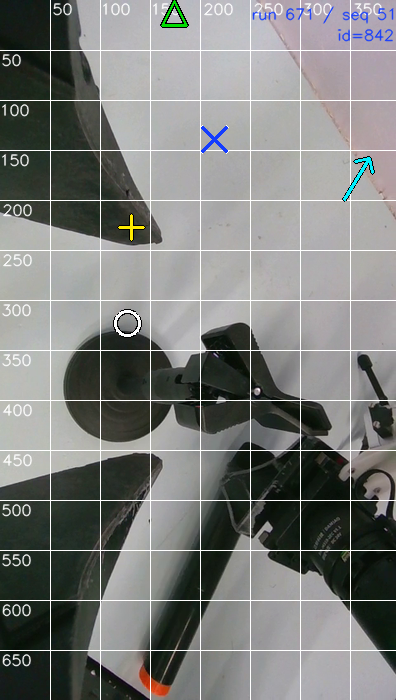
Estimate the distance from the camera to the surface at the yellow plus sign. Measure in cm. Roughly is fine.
The estimated depth of the surface at the yellow plus sign from the camera is 13 cm.
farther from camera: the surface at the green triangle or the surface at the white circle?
Of the surface at the green triangle and the surface at the white circle, the more distant from the viewpoint is the surface at the green triangle.
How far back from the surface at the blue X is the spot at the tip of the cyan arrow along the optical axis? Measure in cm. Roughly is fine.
The spot at the tip of the cyan arrow sits deeper in the scene than the surface at the blue X, by 12 cm.
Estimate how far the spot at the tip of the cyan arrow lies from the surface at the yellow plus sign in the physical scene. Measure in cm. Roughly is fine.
A straight line from the surface at the yellow plus sign to the spot at the tip of the cyan arrow would be 58 cm long.
